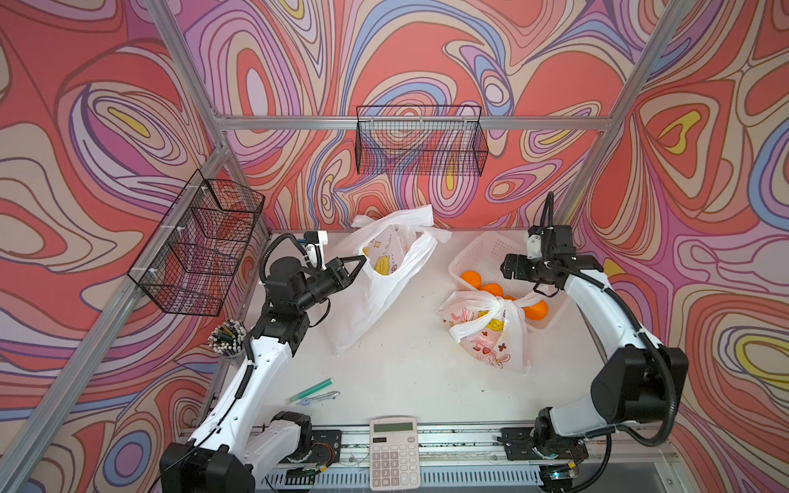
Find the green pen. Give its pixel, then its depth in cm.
(291, 398), 81.2 cm
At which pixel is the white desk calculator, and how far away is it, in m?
(394, 447), 0.730 m
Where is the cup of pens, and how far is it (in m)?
(224, 335), 0.771 m
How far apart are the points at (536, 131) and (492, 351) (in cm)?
69.7
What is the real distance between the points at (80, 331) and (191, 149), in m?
0.519
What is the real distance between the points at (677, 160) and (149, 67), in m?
1.268
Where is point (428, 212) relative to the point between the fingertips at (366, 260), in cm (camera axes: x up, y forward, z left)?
12.2, 5.0, -15.1
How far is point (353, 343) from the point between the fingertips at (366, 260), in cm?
25.9
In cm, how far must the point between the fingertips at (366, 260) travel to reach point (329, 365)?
32.4
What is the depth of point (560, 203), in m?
1.168
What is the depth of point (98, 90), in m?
0.557
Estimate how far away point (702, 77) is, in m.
0.658
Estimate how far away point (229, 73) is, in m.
0.818
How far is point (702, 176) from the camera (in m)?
0.651
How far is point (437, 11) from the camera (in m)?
0.745
